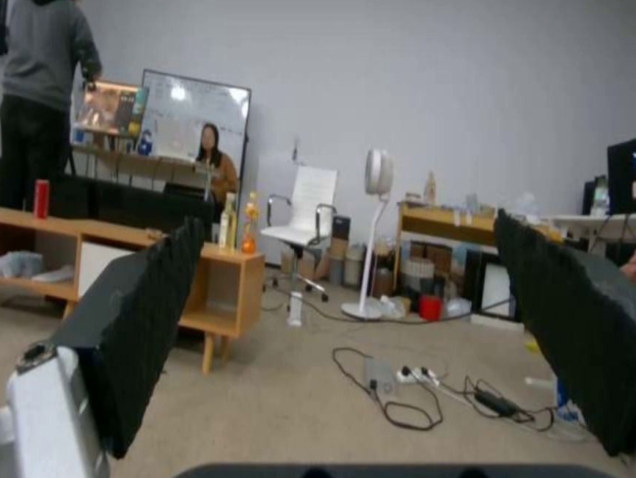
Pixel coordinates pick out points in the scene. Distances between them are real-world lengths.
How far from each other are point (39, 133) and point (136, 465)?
6.616 feet

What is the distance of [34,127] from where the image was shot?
2194 mm

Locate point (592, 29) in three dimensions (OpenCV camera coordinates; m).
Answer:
(3.199, -1.832, 4.057)

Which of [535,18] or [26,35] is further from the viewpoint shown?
[535,18]

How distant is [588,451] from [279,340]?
1.420 meters

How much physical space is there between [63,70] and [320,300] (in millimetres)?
2179

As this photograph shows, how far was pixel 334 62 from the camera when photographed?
14.373 feet

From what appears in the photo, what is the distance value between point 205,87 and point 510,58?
12.167ft

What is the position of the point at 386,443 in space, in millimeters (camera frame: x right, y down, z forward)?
(234, 519, 1214)

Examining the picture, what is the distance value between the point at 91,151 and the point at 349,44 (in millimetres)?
2961

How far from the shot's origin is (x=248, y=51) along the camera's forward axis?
4.508 m

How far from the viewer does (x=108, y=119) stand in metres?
2.918

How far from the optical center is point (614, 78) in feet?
13.248

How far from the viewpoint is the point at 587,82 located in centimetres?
406.8

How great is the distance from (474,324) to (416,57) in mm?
2495

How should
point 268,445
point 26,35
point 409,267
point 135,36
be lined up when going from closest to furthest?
point 268,445
point 26,35
point 409,267
point 135,36

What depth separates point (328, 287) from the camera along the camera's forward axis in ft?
11.842

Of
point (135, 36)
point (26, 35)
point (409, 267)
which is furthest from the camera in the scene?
point (135, 36)

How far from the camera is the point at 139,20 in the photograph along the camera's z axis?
4659 mm

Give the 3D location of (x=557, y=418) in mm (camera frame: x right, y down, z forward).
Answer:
(1070, 602, 1581)

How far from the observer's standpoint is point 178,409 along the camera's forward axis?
1.212 m

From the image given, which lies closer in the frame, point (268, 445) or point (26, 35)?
point (268, 445)

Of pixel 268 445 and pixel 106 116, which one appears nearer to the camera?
pixel 268 445
